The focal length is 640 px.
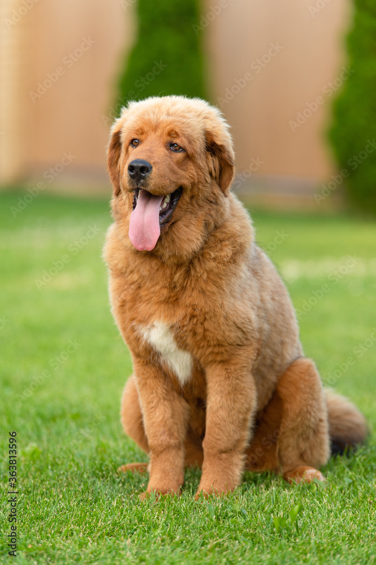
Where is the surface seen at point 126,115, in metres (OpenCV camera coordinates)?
(-0.33, -0.89, 3.41)

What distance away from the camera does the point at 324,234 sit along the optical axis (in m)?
12.2

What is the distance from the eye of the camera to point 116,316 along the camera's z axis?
3.29m

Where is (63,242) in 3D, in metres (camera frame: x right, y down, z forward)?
(-2.18, -0.71, 11.28)

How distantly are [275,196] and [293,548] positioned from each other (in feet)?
47.0

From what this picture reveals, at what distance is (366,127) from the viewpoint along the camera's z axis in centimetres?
1413

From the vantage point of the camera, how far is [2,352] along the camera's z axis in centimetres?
612

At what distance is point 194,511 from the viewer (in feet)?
9.45

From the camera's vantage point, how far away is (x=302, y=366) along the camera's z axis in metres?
3.54

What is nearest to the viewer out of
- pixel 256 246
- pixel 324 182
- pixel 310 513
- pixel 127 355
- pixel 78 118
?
pixel 310 513

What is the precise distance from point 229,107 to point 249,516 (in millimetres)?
15226

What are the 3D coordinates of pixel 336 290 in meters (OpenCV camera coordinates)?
(1.98, 0.11, 8.61)

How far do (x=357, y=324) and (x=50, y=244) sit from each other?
5732 millimetres

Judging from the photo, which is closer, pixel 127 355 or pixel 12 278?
pixel 127 355

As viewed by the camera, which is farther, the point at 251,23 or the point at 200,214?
the point at 251,23

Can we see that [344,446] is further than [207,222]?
Yes

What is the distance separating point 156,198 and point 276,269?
102cm

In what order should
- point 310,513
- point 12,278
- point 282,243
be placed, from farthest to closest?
point 282,243, point 12,278, point 310,513

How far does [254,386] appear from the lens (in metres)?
3.22

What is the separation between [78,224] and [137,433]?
32.5 ft

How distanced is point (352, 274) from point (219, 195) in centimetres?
654

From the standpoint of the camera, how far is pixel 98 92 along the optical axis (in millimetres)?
18969

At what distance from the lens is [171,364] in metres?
3.24
